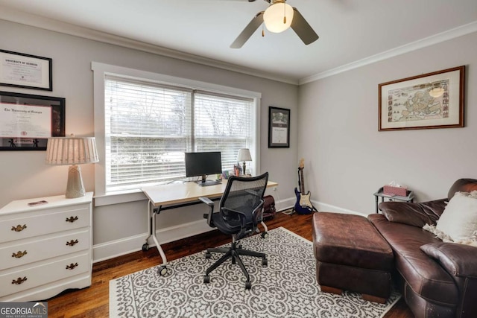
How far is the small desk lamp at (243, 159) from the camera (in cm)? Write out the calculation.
Edges: (239, 149), (246, 174)
Actual span ≈ 39.5 cm
Span in pixels = √((246 − 239)² + (174 − 149)²) = 26 px
Focal length ≈ 200 px
Depth = focal length × actual span / span in pixels = 200 × 39.5 / 26 = 303.8 cm
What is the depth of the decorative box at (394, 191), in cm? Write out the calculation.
Edges: (382, 189), (407, 192)
Actual span ≈ 32.5 cm
Span in pixels = √((407 − 382)² + (192 − 189)²) = 25 px
Depth = focal length × actual span / span in pixels = 200 × 32.5 / 25 = 260.0 cm
